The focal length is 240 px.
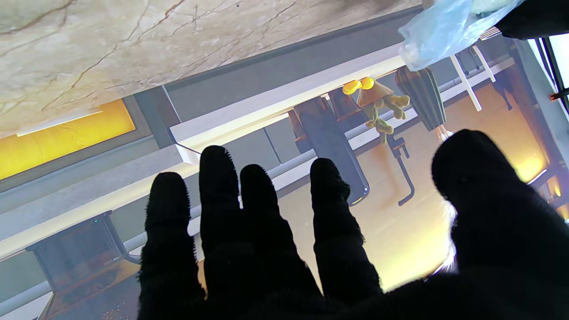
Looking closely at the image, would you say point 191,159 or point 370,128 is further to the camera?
point 370,128

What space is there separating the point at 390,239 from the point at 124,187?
0.56m

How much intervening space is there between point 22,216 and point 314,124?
0.54 m

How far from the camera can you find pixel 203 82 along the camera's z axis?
1.628 ft

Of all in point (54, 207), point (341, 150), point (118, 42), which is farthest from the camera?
point (341, 150)

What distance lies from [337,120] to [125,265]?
49.7 centimetres

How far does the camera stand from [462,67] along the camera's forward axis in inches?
31.22

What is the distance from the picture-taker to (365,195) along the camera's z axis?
553mm

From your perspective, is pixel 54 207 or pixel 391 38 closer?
pixel 54 207

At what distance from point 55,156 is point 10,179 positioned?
0.07 m

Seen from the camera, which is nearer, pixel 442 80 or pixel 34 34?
pixel 34 34

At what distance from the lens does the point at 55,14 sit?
21.0 centimetres

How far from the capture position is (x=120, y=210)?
0.41 meters

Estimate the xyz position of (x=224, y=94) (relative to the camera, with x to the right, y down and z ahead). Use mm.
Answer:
(-123, -136, 504)

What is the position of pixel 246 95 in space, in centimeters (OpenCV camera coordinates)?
(-7.8, -13.7, 51.7)

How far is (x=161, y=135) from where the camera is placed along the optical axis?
0.46m

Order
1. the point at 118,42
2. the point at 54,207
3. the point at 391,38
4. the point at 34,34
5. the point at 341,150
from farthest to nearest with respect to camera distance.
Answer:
the point at 391,38 > the point at 341,150 > the point at 54,207 > the point at 118,42 > the point at 34,34

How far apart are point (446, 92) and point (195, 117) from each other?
2.400ft

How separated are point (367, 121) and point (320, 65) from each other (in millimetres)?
176

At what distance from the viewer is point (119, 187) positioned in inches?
16.56

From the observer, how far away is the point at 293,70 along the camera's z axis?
0.56m

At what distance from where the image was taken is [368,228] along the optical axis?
546 mm

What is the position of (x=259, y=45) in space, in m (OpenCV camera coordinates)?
(-0.048, -0.227, 0.480)
